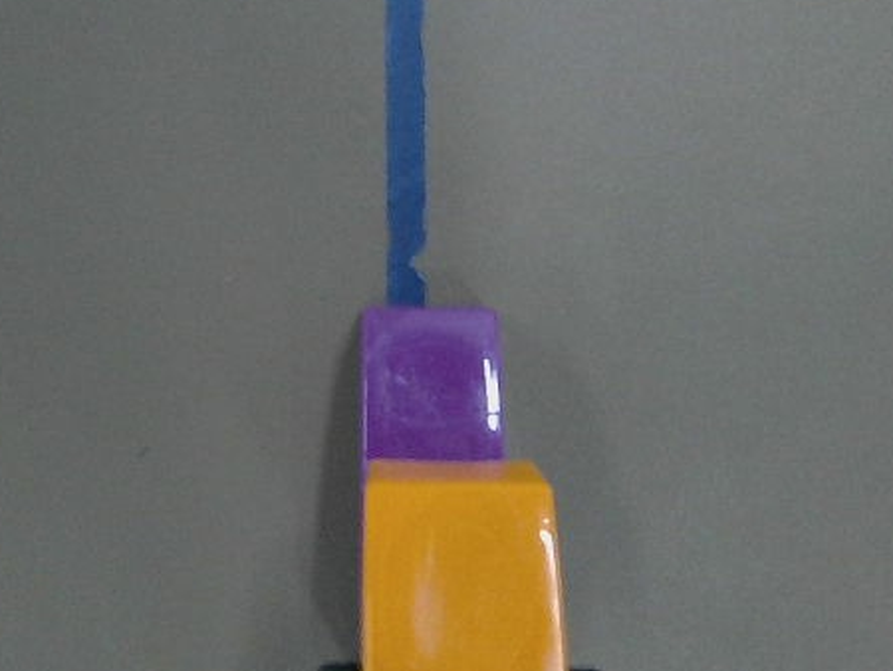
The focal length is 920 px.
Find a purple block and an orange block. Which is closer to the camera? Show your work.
Purple block: pixel (429, 358), depth ~ 20.3 cm
Orange block: pixel (459, 576), depth ~ 17.1 cm
Depths: 17.1 < 20.3
Closer: orange block
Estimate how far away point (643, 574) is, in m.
0.226
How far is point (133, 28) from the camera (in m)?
0.230
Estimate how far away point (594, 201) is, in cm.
22.9
